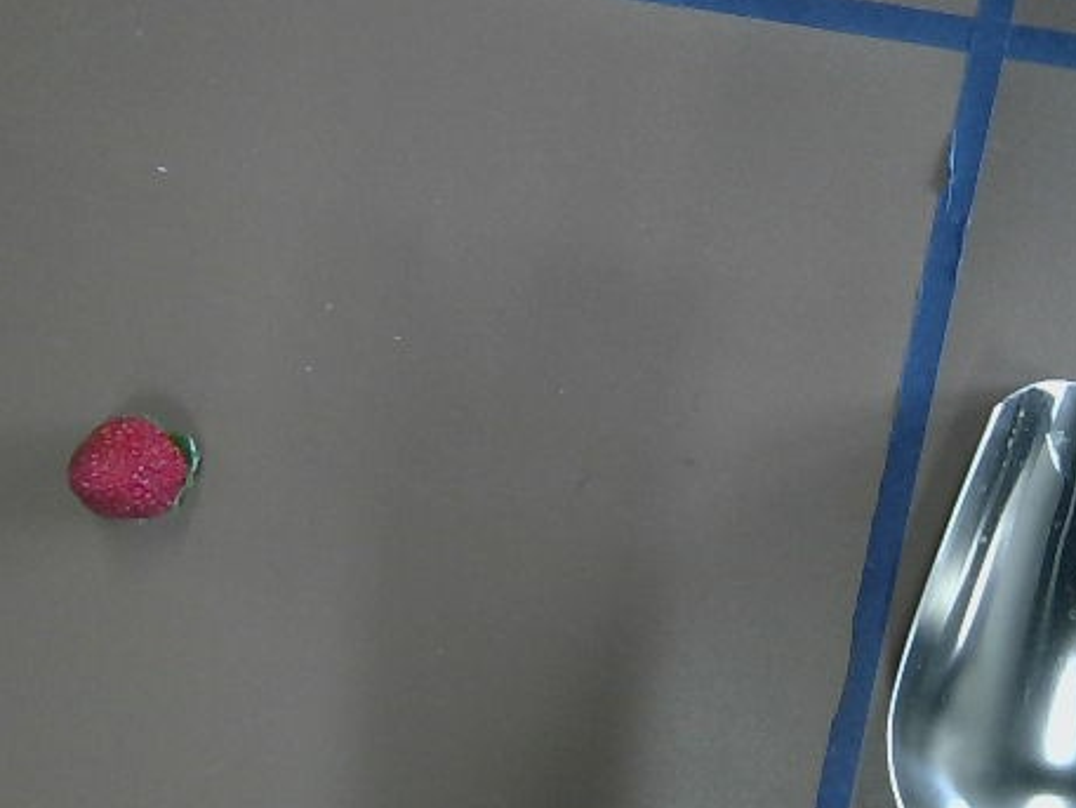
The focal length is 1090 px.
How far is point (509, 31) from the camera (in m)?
0.326
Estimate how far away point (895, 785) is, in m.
0.303
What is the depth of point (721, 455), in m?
0.326
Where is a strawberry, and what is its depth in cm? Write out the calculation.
Pixel: (133, 467)
Edge pixels: (112, 517), (152, 421)
Apparent size = sqrt((152 - 112)^2 + (517 - 421)^2) = 104 px
Real size ≈ 3.0 cm
Distance from the camera = focal length * real size / apparent size = 1090 * 3.0 / 104 = 31.4 cm
